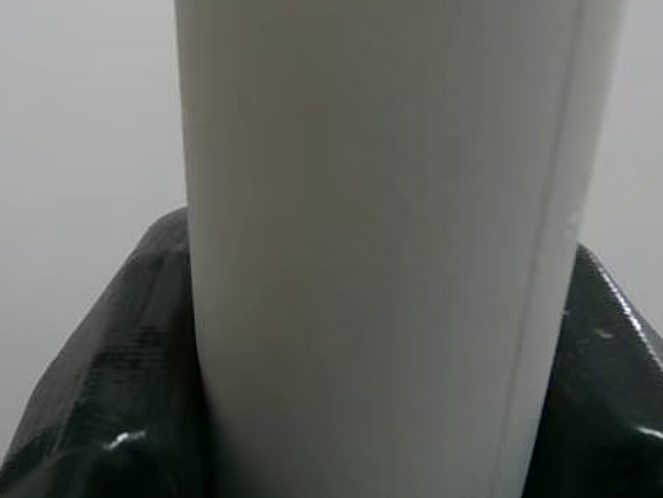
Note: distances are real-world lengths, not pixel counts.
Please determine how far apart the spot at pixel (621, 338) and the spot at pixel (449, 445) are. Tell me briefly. Looks like 1.8 cm.
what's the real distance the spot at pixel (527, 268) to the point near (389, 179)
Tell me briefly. About 1.4 cm apart.
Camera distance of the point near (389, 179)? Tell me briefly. 5.3 cm, roughly.
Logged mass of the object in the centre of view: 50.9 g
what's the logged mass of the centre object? The logged mass is 50.9 g.
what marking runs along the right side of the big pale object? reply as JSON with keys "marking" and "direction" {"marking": "thin darker line, like a seam", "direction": "roughly vertical, slightly slanted"}
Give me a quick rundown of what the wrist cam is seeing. A large off-white, rounded object that narrows toward the bottom fills the middle of the view. Dark, shiny gripper fingers sit on either side of it near the bottom. The background is plain light grey.
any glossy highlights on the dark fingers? Yes, there are bright highlights on the dark fingers.
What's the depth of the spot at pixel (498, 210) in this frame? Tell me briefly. Depth: 5.5 cm.
